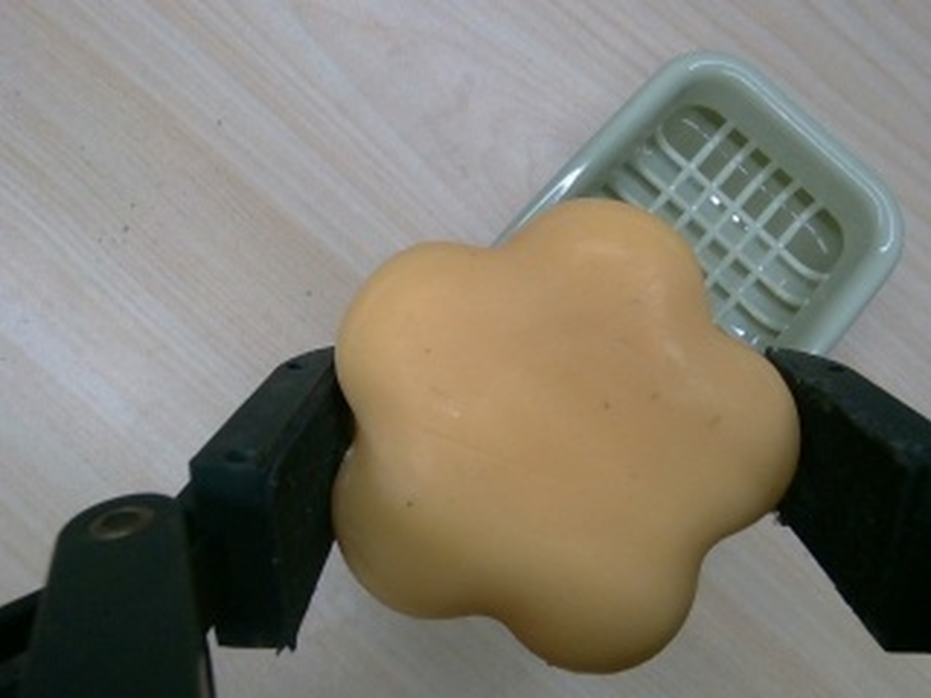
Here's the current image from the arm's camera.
Input: Which way must the camera pan, left or right, for the soap dish at pixel <711, 152> to arrive at the middle of the frame?
Output: Right.
Input: To tow the soap dish at pixel <711, 152> further from the centre of the photo, which side of it should the rope be tied to, left or right?
Output: Right.
